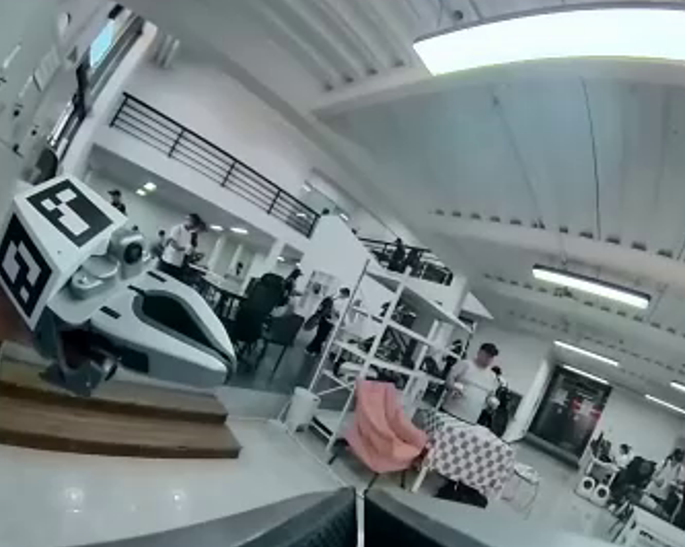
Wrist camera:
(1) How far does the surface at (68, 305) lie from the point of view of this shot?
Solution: 0.214 m
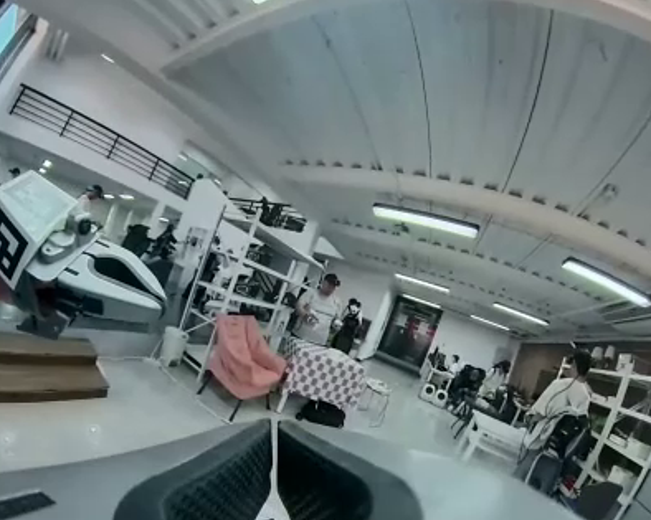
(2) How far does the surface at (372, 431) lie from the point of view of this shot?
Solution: 3.769 m
